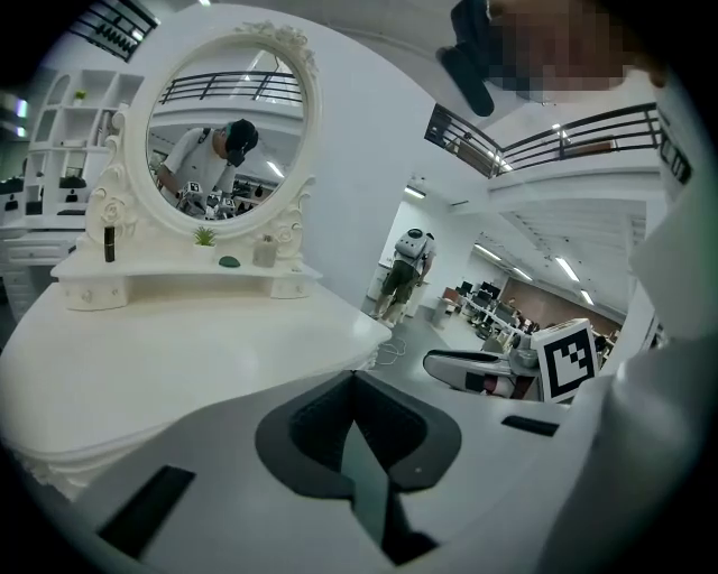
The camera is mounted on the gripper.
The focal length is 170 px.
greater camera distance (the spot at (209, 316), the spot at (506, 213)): the spot at (506, 213)
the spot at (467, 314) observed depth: 4.76 metres
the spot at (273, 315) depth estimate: 0.42 metres
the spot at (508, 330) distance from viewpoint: 3.40 metres
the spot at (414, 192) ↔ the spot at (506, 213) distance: 1.71 metres
